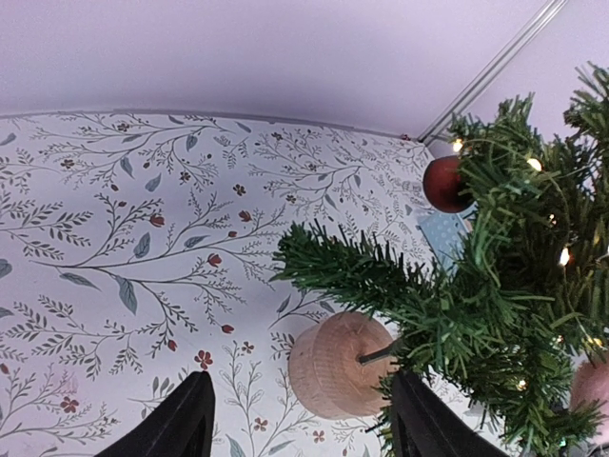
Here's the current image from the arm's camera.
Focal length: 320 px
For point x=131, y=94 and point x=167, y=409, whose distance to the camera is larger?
Point x=131, y=94.
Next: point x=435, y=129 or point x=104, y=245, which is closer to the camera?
Point x=104, y=245.
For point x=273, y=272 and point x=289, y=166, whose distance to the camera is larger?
Point x=289, y=166.
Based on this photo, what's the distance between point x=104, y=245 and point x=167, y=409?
0.260 m.
